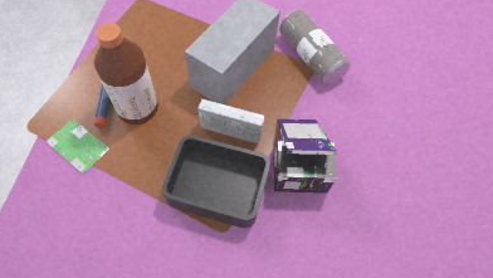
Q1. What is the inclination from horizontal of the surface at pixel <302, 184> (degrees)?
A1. 90

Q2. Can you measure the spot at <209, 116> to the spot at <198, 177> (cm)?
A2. 9

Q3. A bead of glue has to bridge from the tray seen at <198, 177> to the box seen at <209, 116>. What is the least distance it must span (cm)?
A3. 3

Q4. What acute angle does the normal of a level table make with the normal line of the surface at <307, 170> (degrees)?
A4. 2

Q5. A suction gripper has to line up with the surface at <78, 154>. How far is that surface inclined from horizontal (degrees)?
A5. 0

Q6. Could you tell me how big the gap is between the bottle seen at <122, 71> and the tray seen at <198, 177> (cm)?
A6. 8

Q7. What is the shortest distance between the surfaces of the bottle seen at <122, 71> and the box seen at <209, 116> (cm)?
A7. 8

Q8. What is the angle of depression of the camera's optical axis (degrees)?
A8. 61

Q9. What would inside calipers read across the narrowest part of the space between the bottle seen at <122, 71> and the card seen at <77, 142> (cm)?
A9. 5

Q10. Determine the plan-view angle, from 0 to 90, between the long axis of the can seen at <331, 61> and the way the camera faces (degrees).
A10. 36

